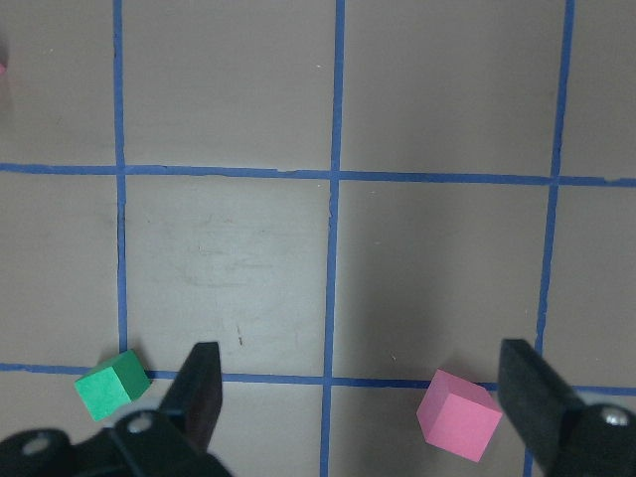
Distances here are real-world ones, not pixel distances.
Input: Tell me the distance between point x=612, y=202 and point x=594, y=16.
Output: about 7.8 in
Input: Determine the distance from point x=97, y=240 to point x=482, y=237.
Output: about 17.0 in
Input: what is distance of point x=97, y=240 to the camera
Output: about 20.7 in
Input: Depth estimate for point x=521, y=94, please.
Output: about 19.5 in
